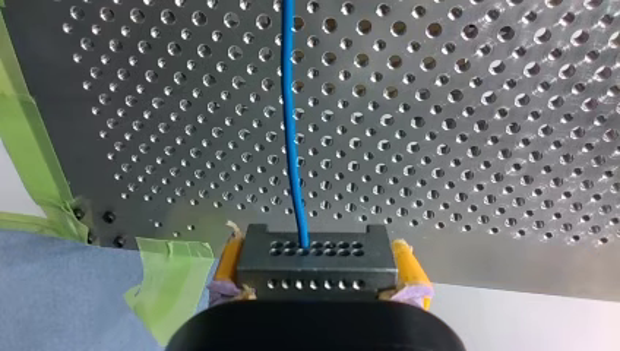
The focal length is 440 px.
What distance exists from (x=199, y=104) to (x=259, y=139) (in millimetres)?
48

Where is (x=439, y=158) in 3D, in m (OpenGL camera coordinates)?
(0.089, 0.020, -0.308)

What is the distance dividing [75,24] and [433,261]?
0.32 meters

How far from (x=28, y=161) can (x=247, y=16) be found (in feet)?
0.77

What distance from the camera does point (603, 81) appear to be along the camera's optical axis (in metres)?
0.26

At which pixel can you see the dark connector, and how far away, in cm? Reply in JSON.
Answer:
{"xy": [318, 263], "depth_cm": 11.3}

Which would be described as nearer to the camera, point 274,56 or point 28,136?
point 274,56

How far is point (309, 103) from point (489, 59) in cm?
11.4

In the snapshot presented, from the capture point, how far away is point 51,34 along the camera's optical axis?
290 mm

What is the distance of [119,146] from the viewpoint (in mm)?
345

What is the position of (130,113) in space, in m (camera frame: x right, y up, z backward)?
(-0.131, 0.054, -0.321)

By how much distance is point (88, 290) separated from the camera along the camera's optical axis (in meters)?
0.51

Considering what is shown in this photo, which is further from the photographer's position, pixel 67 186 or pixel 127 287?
pixel 127 287

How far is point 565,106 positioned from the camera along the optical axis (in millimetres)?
273

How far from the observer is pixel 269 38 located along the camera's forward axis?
27.2 centimetres

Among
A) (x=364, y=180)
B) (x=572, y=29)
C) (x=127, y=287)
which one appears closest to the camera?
(x=572, y=29)

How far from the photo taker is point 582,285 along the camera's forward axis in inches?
14.40

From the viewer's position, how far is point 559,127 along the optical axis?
282mm

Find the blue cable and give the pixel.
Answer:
[293, 146]
